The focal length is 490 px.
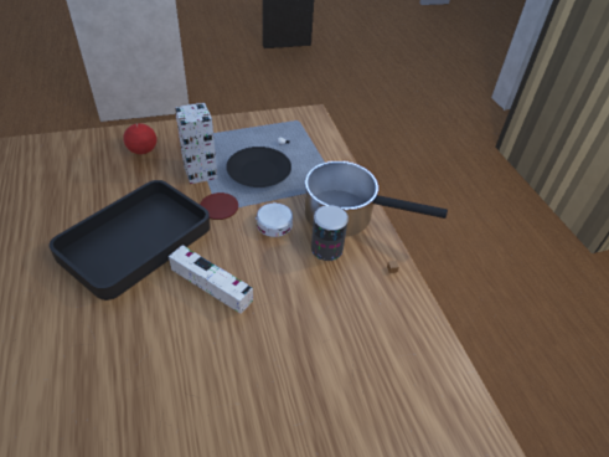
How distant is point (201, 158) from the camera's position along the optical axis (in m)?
1.221

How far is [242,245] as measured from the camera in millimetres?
1132

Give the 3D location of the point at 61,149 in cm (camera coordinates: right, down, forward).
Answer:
(-63.8, -20.9, 133.4)

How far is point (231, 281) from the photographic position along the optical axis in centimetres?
100.4

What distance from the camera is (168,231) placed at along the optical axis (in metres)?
1.146

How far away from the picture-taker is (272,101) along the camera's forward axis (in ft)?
9.128

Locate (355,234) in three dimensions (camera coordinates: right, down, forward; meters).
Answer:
(0.122, 0.013, 1.170)

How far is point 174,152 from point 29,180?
1.144ft

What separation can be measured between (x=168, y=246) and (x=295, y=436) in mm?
472

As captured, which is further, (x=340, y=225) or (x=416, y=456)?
(x=340, y=225)

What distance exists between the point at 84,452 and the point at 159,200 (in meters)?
0.582

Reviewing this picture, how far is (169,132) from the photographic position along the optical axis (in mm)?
1414

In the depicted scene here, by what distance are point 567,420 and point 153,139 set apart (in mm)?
1533

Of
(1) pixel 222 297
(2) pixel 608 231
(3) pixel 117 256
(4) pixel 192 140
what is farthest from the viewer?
(2) pixel 608 231

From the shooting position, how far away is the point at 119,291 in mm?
1016

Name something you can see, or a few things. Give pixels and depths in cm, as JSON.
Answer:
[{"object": "box", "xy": [196, 142], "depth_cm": 118.3}, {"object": "plate", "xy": [258, 167], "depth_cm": 132.0}, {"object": "pot", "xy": [352, 193], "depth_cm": 126.4}]

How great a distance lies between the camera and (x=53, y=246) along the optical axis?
1061mm

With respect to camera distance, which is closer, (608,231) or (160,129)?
(160,129)
